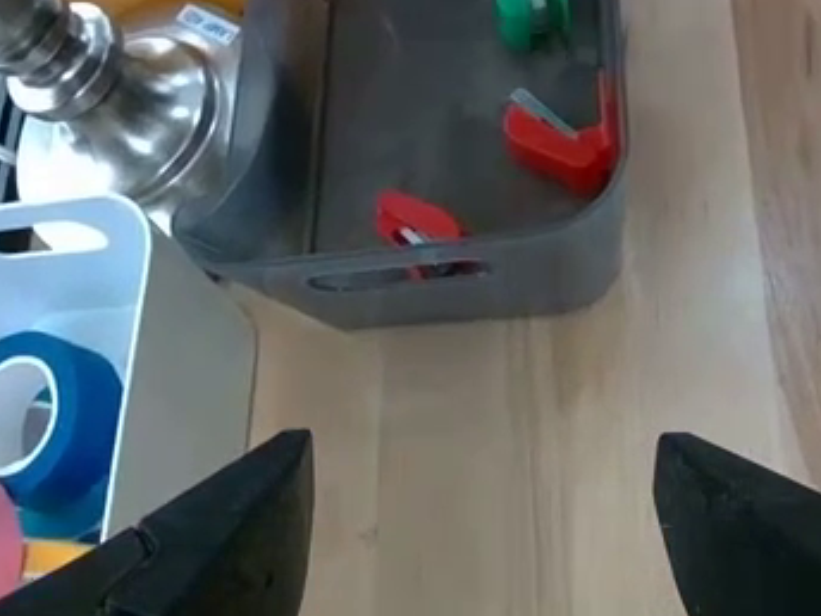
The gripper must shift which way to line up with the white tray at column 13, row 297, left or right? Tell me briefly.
My answer: left.

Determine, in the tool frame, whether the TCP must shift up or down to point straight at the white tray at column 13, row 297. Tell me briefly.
The gripper should go down.

